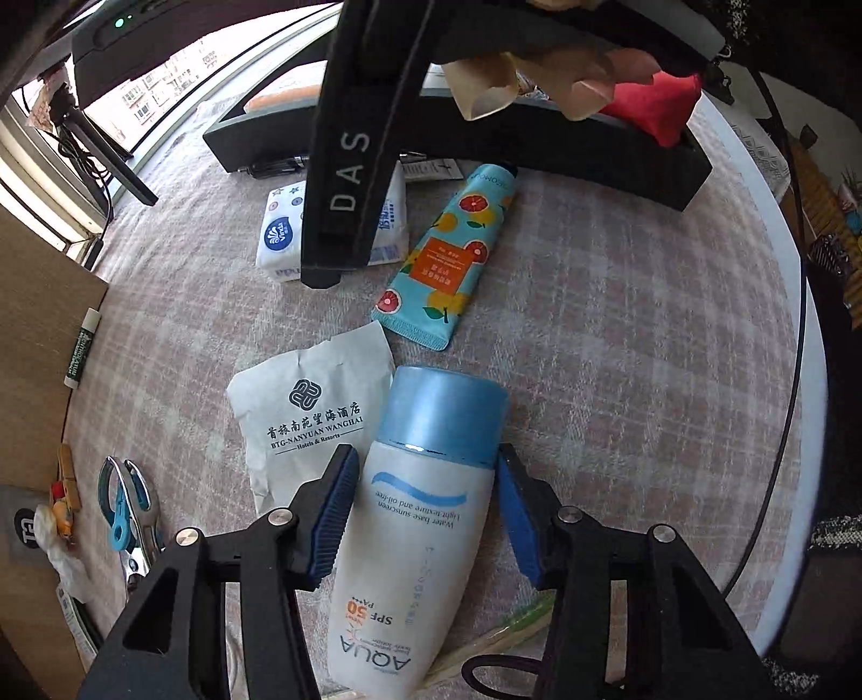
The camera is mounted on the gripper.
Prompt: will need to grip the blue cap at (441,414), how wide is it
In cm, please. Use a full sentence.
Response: A grasp on the blue cap at (441,414) requires a jaw opening of about 2.7 cm.

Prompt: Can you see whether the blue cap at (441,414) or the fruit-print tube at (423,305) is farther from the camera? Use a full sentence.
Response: Between the blue cap at (441,414) and the fruit-print tube at (423,305), the more distant from the lens is the fruit-print tube.

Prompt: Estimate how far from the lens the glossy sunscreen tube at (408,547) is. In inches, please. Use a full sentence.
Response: Along the camera's viewing axis, the glossy sunscreen tube at (408,547) is 3.6 in out.

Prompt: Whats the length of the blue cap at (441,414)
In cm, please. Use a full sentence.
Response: The length of the blue cap at (441,414) is about 3.9 cm.

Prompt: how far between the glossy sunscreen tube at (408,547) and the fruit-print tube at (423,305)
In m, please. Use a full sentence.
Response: Measured in 3D, the distance from the glossy sunscreen tube at (408,547) to the fruit-print tube at (423,305) is 0.098 m.

